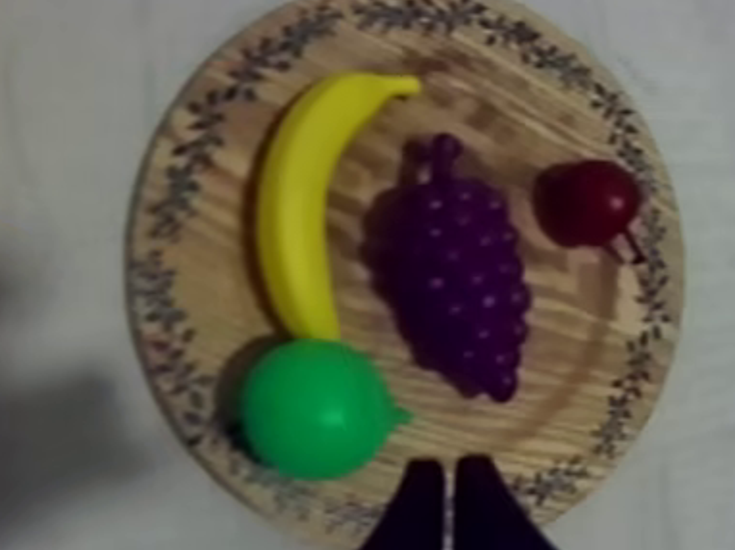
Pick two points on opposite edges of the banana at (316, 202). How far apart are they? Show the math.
Real size ≈ 13.2 cm
Endpoints: (279, 318), (359, 73)
Size in pixels = √((359 - 279)² + (318 - 73)²) = 258 px
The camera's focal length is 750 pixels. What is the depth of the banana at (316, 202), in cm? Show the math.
Depth = focal length × real size / size in pixels = 750 × 13.2 / 258 = 38.4 cm
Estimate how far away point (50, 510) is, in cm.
33.3
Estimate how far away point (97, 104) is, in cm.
35.0
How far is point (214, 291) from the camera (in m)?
0.363
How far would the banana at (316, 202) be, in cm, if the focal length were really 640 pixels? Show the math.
Depth = focal length × real size / size in pixels = 640 × 13.2 / 258 = 32.7 cm
